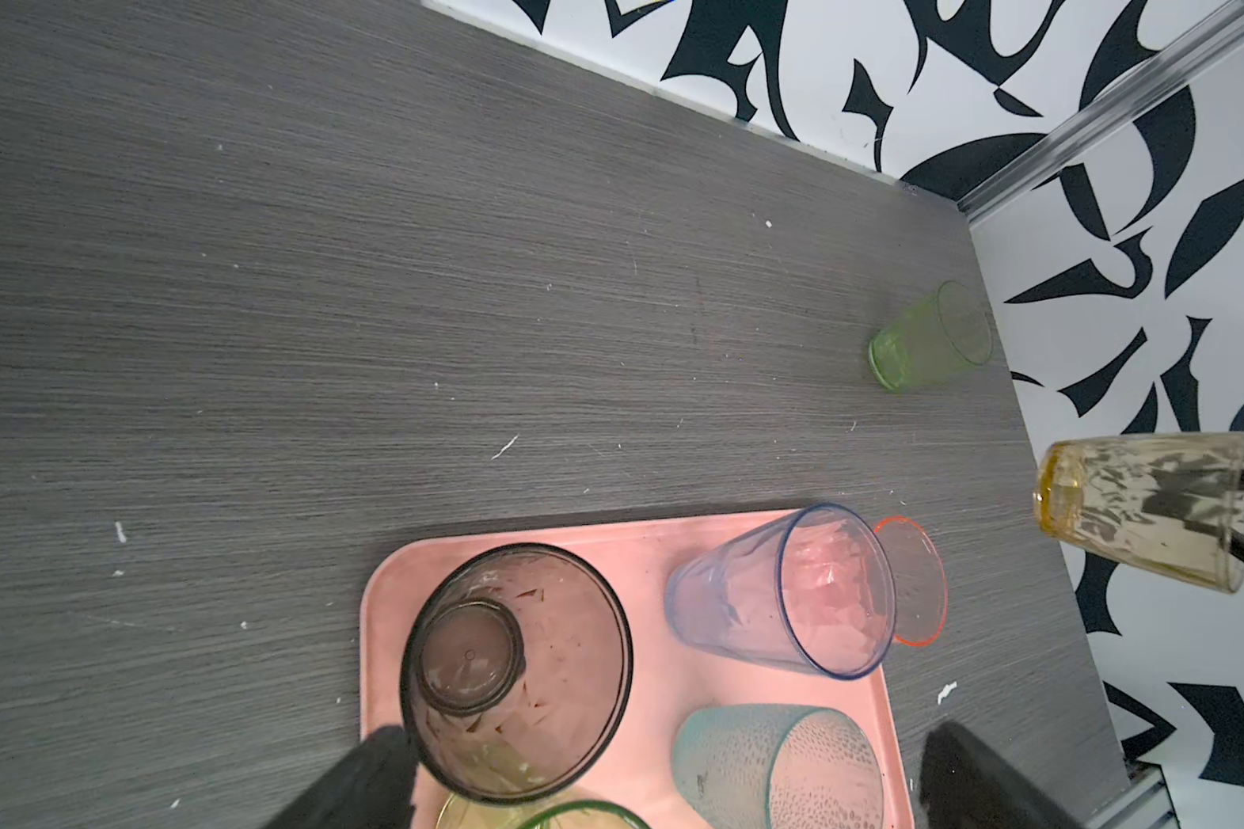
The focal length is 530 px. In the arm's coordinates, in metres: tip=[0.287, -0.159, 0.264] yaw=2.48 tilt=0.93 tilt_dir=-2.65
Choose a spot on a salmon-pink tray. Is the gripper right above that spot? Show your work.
Salmon-pink tray: at (684, 681)
Where the gripper would land: (452, 697)
Offset right in the picture ≈ 0.153 m
Offset up in the picture ≈ 0.005 m
Picture right, in the arm's axes = (cos(yaw), sin(yaw)) = (cos(2.48), sin(2.48)) = (-0.789, 0.614)
Picture up, in the arm's axes = (-sin(yaw), cos(yaw)) = (-0.614, -0.789)
Move = offset right × picture right + offset up × picture up = 0.153 × (-0.789, 0.614) + 0.005 × (-0.614, -0.789) = (-0.124, 0.090) m
New position = tip + move = (0.287, -0.159) + (-0.124, 0.090) = (0.163, -0.069) m
Distance to move = √((-0.124)² + 0.090²) = 0.153 m
Lined up (within 0.02 m)? 0.153 ≥ 0.02, so no
